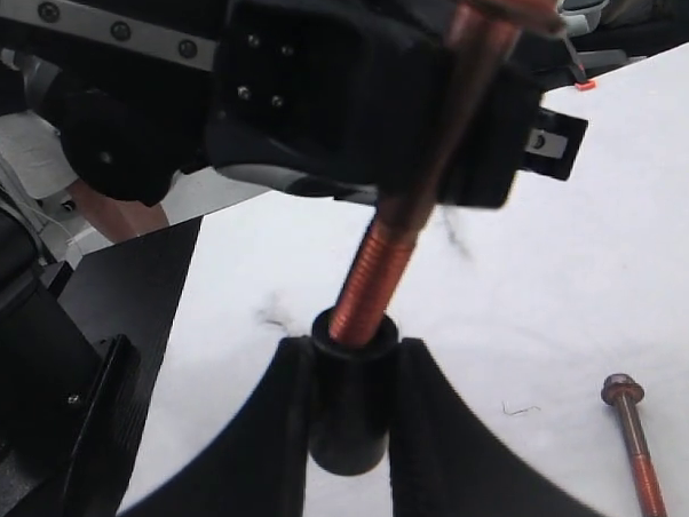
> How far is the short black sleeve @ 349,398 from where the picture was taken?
Roughly 0.109 metres from the viewpoint.
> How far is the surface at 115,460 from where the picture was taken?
Roughly 0.379 metres from the viewpoint.
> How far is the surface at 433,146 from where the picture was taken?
Roughly 0.096 metres from the viewpoint.
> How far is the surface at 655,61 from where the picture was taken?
Roughly 0.620 metres from the viewpoint.
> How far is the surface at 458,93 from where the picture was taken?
Roughly 0.092 metres from the viewpoint.
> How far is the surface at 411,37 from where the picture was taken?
Roughly 0.094 metres from the viewpoint.
